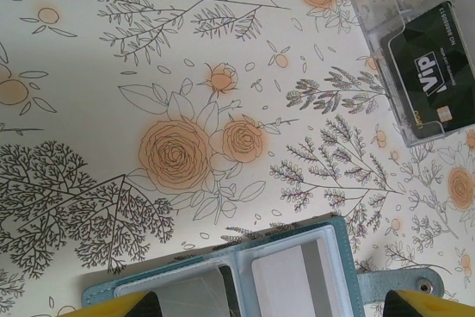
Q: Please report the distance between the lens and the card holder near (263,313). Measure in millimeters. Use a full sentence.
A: The camera sees the card holder near (263,313) at a depth of 185 millimeters.
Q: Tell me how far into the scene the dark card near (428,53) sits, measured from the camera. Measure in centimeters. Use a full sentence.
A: The camera sees the dark card near (428,53) at a depth of 24.8 centimeters.
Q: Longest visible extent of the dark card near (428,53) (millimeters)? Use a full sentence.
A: The overall length of the dark card near (428,53) works out to 88 millimeters.
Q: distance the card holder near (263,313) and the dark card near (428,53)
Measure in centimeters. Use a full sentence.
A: The actual distance between the card holder near (263,313) and the dark card near (428,53) is close to 21.7 centimeters.
